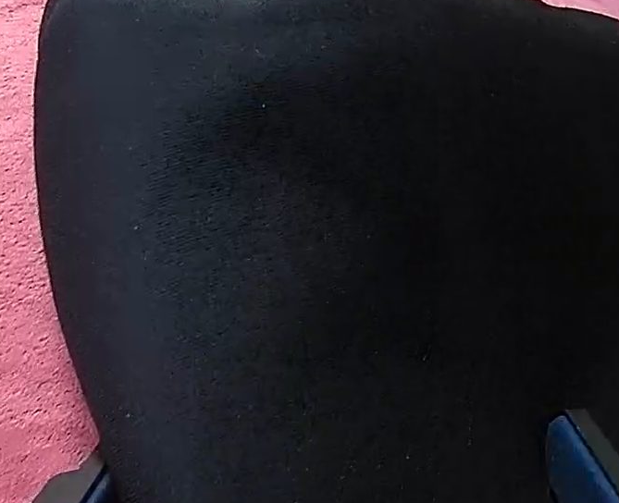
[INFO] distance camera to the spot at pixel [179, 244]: 11cm
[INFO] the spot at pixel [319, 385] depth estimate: 11cm
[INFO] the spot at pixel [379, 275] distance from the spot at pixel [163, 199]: 5cm
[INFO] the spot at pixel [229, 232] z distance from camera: 11cm
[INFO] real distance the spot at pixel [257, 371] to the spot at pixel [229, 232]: 3cm
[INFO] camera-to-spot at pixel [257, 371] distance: 10cm
